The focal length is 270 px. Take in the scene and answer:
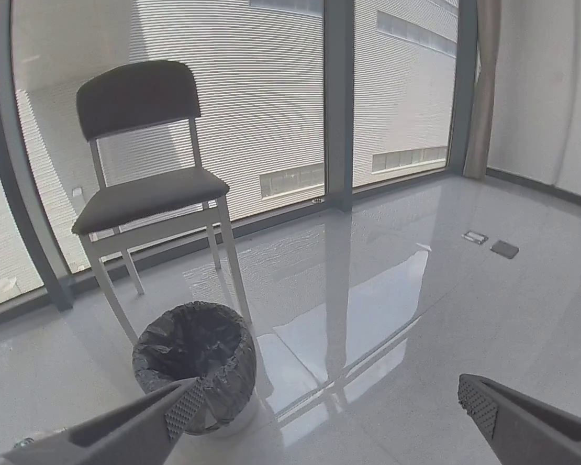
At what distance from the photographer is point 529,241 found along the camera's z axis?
43.53 inches

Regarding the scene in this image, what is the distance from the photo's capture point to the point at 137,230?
593mm

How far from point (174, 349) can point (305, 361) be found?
0.35 meters

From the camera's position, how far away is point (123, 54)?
0.90m

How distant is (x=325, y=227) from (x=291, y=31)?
1.03 m

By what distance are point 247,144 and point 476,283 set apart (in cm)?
119.5

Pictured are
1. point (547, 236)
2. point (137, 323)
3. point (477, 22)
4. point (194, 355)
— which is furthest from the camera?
point (477, 22)

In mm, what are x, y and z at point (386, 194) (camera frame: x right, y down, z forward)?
(666, -274, 1810)

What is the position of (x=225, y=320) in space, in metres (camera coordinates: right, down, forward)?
(-0.138, 0.182, 0.551)

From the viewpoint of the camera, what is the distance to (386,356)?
2.179 feet

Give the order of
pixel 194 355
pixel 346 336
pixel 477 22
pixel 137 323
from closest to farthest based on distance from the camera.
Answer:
pixel 194 355 → pixel 346 336 → pixel 137 323 → pixel 477 22

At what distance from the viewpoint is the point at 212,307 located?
56.5cm

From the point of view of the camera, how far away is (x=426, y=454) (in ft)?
1.35

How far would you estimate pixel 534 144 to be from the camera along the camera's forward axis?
68.76 inches

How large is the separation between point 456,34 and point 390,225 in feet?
6.40

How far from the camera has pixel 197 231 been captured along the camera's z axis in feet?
4.29

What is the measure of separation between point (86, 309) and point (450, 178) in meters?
2.66

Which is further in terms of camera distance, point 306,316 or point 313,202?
point 313,202

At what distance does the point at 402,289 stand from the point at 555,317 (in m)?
0.58

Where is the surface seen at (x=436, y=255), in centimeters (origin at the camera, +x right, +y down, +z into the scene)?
(64.3, 9.7, 108.5)

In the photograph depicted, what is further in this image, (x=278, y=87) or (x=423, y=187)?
(x=423, y=187)

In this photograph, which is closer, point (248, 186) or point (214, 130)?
point (214, 130)

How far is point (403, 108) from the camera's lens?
1.76 m
